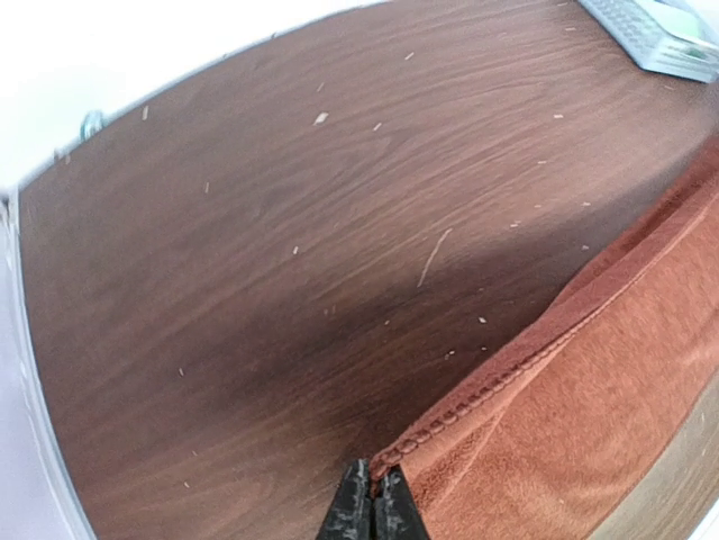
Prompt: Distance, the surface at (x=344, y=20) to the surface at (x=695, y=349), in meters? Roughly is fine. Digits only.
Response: 0.54

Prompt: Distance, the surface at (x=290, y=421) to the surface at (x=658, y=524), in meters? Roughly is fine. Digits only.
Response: 0.32

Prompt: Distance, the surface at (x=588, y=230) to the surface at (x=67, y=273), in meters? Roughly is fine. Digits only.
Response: 0.49

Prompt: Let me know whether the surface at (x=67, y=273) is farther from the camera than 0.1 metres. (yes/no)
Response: Yes

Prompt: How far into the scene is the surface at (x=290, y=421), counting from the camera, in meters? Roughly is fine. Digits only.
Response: 0.25

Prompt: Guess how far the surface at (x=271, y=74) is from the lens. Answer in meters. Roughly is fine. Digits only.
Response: 0.37

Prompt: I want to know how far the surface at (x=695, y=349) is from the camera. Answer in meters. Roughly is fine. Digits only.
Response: 0.26

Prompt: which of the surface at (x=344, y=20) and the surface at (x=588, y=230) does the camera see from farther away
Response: surface at (x=344, y=20)

